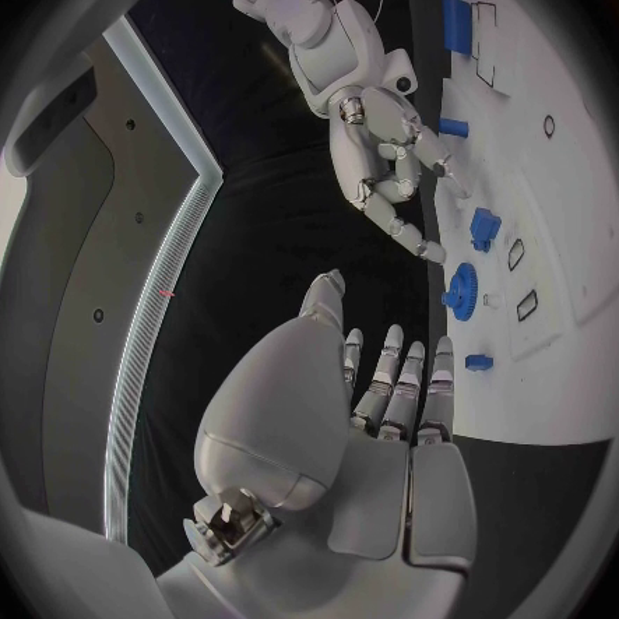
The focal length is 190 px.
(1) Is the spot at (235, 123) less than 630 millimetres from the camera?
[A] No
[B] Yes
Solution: [A]
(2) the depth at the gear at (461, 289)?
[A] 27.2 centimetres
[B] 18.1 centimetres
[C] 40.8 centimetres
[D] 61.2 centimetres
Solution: [B]
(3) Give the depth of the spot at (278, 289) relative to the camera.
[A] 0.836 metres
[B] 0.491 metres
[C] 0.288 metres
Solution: [A]
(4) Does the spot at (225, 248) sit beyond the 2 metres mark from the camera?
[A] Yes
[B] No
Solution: [B]
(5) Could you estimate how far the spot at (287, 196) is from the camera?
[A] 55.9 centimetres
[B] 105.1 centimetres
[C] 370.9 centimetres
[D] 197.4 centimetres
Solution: [B]
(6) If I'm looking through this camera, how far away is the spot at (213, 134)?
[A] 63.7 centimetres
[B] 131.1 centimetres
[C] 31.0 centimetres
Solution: [B]
